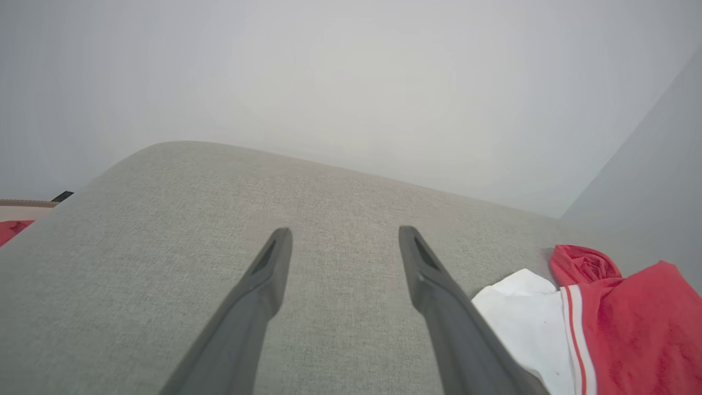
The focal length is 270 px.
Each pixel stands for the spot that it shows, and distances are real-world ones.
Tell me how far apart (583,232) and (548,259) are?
7.47 inches

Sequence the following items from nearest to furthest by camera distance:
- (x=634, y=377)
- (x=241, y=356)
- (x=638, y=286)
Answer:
1. (x=241, y=356)
2. (x=634, y=377)
3. (x=638, y=286)

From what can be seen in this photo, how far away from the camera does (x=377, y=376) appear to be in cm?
19.6

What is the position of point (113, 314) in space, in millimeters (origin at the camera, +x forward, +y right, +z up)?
(190, -174, -76)

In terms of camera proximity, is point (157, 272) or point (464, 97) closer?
point (157, 272)

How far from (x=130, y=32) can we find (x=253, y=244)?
0.536 meters

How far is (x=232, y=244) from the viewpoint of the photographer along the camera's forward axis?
261mm

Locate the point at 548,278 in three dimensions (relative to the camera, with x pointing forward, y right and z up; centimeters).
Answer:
(32.3, 24.2, -8.4)

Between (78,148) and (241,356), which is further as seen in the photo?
(78,148)

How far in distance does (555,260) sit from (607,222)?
2.170 feet

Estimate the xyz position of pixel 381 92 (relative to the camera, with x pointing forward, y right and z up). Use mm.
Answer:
(556, 65, 243)

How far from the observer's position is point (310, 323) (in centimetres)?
21.5

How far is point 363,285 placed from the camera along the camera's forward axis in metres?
0.255

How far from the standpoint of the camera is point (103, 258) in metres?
0.225

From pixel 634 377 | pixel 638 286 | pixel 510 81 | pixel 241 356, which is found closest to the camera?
pixel 241 356

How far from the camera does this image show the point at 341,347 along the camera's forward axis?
0.207 m

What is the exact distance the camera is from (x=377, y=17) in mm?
478

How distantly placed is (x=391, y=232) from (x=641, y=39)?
667mm

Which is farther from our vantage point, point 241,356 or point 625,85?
point 625,85

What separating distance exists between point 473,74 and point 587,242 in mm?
374

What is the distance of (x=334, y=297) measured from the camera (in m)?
0.238

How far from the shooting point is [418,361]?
21.1 cm

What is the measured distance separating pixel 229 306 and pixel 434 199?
0.391 m
